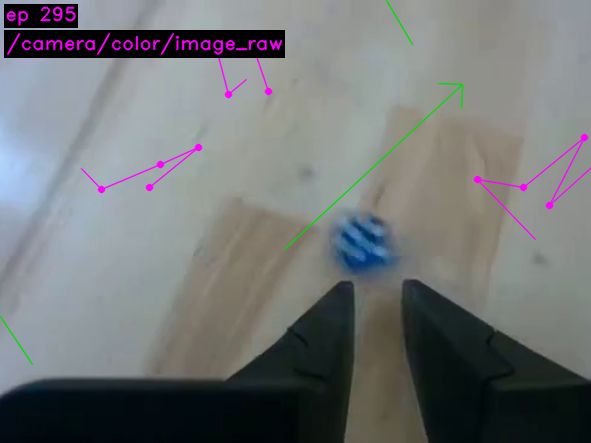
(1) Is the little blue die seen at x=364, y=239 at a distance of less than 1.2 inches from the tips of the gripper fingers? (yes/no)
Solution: yes
